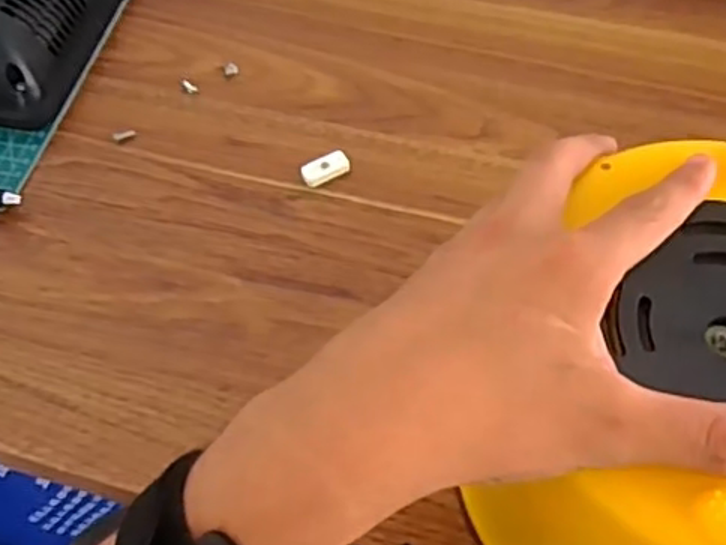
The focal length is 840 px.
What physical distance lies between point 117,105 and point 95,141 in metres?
0.029

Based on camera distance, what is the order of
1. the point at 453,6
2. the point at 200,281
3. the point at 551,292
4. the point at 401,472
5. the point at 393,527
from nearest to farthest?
the point at 401,472 < the point at 551,292 < the point at 393,527 < the point at 200,281 < the point at 453,6

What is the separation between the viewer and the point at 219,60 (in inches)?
20.11

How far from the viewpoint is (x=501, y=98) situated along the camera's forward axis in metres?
0.484

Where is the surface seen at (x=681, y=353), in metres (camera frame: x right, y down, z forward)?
(0.104, 0.026, 0.278)

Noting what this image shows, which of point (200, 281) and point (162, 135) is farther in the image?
point (162, 135)

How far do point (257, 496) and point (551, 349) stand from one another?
88 mm

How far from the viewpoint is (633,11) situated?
0.521 m

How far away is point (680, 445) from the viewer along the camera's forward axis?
23.6 cm

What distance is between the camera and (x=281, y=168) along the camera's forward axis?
461mm

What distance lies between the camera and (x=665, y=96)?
0.484 metres

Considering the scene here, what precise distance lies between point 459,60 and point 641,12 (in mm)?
123

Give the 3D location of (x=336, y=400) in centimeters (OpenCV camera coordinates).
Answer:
(-0.7, 3.3, 22.3)

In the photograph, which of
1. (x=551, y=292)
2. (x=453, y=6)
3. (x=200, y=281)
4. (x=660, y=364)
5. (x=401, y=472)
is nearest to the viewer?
(x=401, y=472)

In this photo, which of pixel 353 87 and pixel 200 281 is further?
pixel 353 87

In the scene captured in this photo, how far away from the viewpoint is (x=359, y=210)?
1.468 ft

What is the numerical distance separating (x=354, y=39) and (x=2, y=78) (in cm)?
20.7

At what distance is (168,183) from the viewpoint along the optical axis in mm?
464

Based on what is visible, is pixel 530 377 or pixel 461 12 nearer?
pixel 530 377

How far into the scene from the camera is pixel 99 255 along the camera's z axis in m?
0.441

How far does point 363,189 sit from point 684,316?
210 mm

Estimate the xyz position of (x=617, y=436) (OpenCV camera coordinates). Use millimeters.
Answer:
(70, 45, 236)
